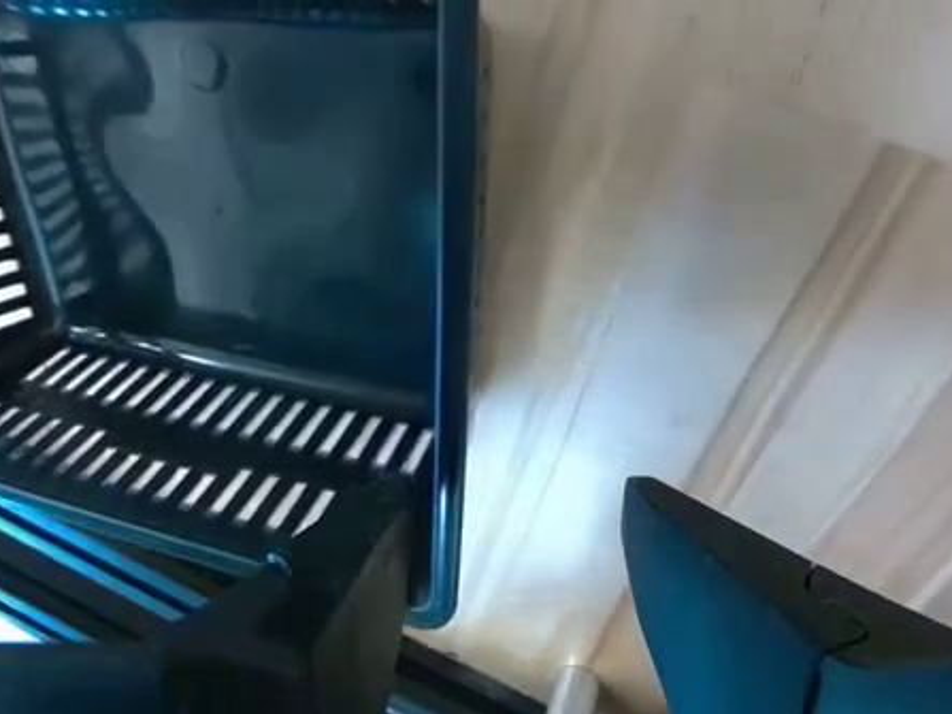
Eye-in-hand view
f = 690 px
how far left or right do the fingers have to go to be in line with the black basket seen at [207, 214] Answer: 7 cm left
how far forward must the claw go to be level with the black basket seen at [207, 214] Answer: 8 cm
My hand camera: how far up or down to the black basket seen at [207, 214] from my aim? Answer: 4 cm up
